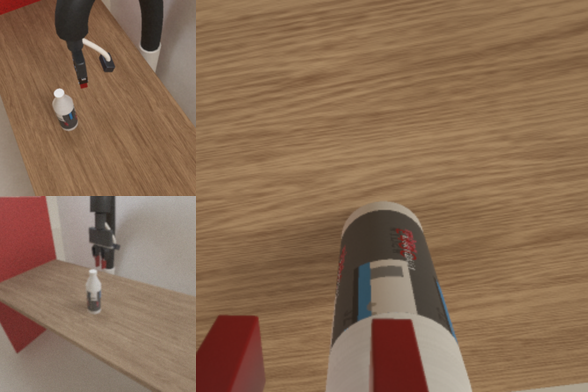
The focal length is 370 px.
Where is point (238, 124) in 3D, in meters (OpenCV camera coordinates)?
(-0.107, -0.050, 0.248)

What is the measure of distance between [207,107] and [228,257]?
0.393ft

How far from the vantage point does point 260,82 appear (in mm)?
238

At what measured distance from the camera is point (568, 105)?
261 mm

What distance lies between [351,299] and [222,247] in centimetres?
15.2

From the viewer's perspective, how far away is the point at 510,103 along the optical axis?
0.258 meters

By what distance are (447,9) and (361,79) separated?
2.66 inches

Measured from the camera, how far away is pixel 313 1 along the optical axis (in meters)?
0.222

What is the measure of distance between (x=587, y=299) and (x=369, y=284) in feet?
0.762

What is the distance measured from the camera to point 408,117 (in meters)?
0.256

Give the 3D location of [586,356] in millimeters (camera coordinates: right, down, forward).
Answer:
(179, 149, 358)

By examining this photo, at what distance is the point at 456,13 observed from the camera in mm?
232

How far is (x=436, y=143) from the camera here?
0.265m

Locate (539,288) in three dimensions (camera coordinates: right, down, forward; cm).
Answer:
(12.4, 7.8, 32.3)

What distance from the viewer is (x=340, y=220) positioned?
0.284 m

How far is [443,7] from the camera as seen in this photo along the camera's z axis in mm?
230
